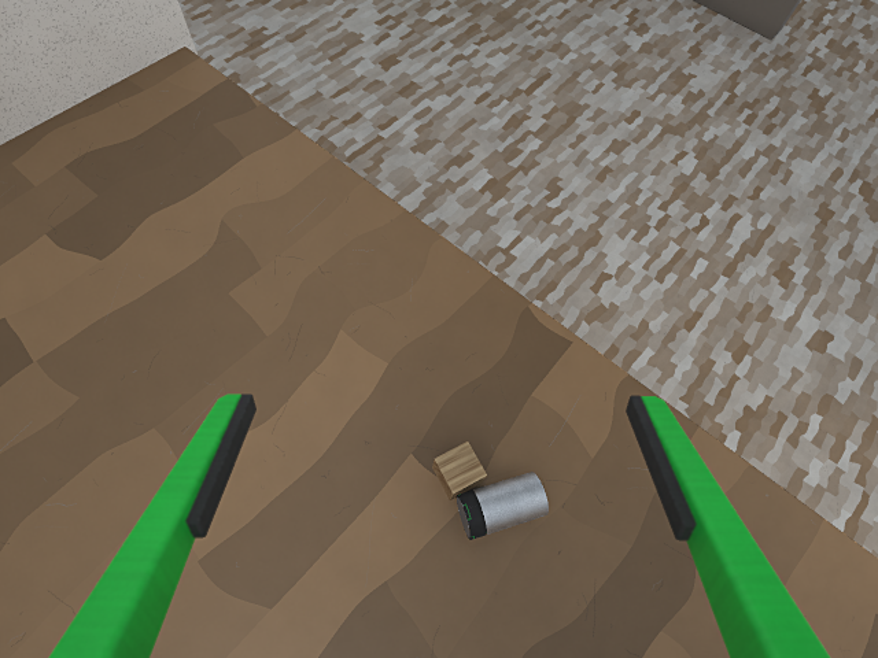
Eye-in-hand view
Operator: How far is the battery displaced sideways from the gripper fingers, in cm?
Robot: Right 4.5 cm.
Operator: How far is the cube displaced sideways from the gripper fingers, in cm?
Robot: Right 1.3 cm.
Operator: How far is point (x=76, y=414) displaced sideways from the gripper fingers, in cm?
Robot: Left 29.1 cm.
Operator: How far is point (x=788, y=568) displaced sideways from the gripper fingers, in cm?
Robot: Right 26.6 cm.
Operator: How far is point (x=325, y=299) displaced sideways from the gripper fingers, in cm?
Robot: Left 10.6 cm.
